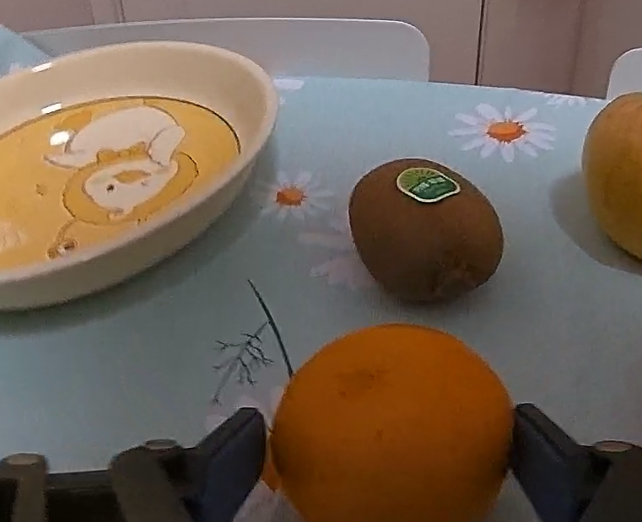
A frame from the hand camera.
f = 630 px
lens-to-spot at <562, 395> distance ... 18.7cm
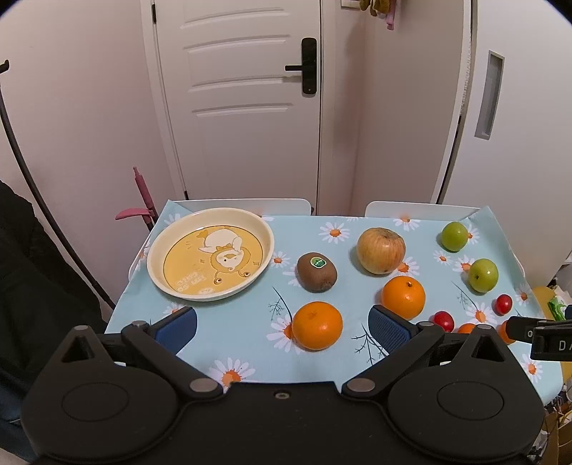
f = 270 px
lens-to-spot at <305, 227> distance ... 48.3cm
